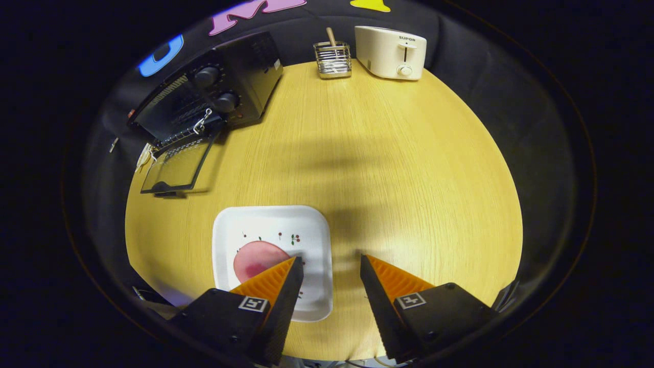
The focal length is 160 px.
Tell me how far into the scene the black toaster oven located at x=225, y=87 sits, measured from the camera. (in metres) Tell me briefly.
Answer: The z-distance from the camera to the black toaster oven located at x=225, y=87 is 0.154 m.
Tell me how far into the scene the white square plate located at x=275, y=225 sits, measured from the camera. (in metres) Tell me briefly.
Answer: The z-distance from the camera to the white square plate located at x=275, y=225 is 0.174 m.
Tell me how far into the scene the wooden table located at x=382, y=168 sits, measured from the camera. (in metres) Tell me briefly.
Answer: The z-distance from the camera to the wooden table located at x=382, y=168 is 0.192 m.
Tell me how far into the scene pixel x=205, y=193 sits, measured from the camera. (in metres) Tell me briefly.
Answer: The z-distance from the camera to pixel x=205, y=193 is 0.208 m.
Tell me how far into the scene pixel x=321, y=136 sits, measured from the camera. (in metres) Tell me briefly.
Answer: The z-distance from the camera to pixel x=321, y=136 is 0.220 m.
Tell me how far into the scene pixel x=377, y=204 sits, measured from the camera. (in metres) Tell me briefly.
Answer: The z-distance from the camera to pixel x=377, y=204 is 0.175 m.
